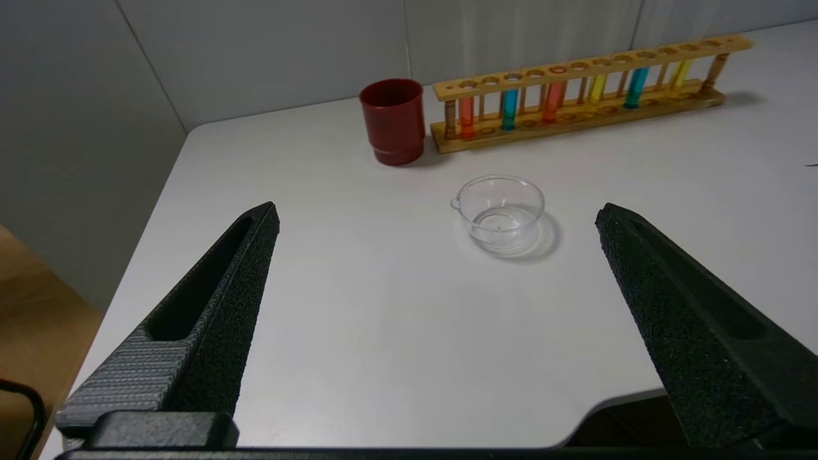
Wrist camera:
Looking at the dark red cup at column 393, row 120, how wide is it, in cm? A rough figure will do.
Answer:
approx. 7 cm
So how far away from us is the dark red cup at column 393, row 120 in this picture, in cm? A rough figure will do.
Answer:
approx. 51 cm
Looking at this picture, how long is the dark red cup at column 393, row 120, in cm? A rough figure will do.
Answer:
approx. 12 cm
